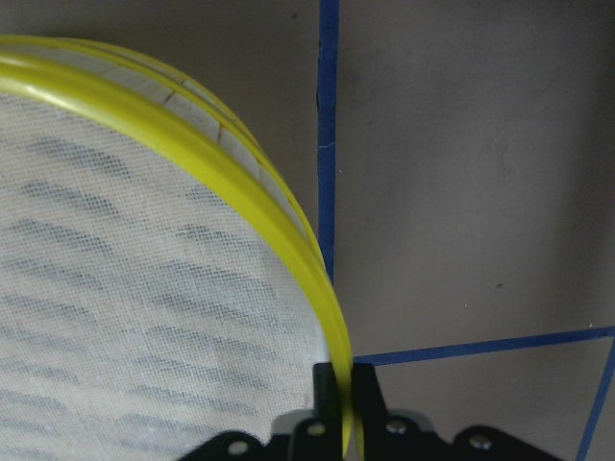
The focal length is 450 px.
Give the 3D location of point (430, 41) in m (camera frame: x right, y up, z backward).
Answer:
(0.066, 0.102, -0.241)

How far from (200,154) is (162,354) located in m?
0.105

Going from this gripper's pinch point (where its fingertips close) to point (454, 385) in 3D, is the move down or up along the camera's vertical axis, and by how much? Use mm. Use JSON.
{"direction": "down", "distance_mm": 60}

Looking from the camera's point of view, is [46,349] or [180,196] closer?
[180,196]

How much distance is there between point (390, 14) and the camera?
0.764ft

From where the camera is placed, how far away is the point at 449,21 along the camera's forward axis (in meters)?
0.239

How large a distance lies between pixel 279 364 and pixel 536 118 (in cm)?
21.0

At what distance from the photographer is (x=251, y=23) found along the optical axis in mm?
224

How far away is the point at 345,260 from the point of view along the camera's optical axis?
28.4 cm

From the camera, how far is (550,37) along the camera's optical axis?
0.251m

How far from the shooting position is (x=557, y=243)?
0.305 meters

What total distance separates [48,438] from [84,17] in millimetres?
195

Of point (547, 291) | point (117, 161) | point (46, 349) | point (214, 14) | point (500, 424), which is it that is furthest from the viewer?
point (500, 424)

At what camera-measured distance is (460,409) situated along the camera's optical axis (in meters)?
0.351

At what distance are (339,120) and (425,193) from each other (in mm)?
71

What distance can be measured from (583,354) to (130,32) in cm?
38.4

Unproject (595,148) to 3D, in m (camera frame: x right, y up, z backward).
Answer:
(0.181, 0.052, -0.282)

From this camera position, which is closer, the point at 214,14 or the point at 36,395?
the point at 36,395

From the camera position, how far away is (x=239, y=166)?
0.129 m

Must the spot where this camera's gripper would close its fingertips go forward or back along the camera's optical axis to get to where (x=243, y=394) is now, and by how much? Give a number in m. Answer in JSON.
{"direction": "forward", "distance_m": 0.037}

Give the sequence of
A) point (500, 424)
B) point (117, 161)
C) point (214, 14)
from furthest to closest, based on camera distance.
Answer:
point (500, 424)
point (214, 14)
point (117, 161)

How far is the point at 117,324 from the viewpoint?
0.608ft

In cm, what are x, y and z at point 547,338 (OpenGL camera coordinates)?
(18.0, -8.2, -33.7)

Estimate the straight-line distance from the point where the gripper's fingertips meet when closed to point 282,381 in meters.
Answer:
0.039

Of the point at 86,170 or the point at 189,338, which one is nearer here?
the point at 86,170

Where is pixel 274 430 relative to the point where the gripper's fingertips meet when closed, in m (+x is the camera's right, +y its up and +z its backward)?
(-0.021, 0.004, 0.040)

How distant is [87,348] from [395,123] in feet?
0.631
